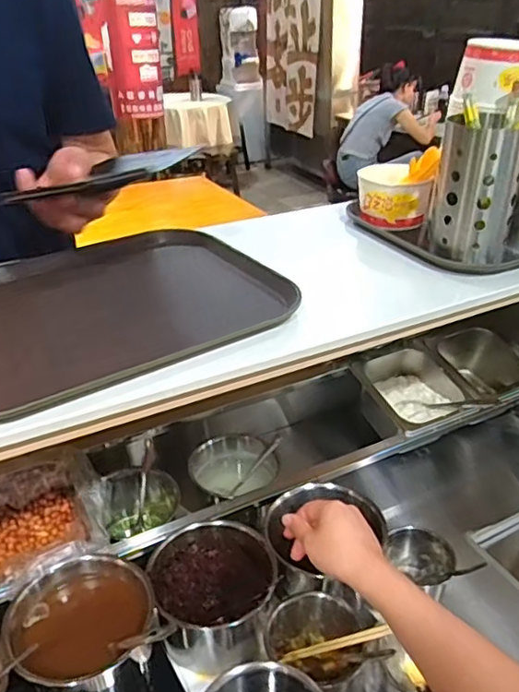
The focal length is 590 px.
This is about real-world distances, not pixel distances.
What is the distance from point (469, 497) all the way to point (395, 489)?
180 millimetres

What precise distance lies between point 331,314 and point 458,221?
8.53 inches

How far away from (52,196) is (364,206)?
0.473 metres

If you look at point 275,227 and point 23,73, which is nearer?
point 23,73

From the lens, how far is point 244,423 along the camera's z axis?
116.7cm

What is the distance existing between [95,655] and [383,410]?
0.565 m

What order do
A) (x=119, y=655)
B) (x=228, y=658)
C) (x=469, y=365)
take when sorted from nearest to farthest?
(x=119, y=655) → (x=228, y=658) → (x=469, y=365)

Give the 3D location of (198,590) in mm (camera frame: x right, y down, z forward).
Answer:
(-80, 323, 780)

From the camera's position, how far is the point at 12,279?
73.3cm

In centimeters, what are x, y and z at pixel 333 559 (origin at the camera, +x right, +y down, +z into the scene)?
(6.6, 19.2, 53.0)

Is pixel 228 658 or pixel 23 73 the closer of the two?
pixel 228 658

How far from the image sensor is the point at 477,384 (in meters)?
1.173

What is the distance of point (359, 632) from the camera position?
0.676 meters

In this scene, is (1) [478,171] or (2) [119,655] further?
(1) [478,171]

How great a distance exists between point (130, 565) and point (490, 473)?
793 mm

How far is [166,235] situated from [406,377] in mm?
530

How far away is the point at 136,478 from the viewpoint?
0.862 meters

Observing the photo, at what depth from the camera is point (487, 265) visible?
2.548 feet

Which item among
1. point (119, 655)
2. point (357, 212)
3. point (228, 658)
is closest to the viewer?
point (119, 655)

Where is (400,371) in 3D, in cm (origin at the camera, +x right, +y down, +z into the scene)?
(26.1, 4.8, 109.8)

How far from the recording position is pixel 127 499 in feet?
2.802

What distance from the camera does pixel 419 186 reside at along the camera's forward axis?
2.776ft

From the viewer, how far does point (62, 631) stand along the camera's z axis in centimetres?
66.6
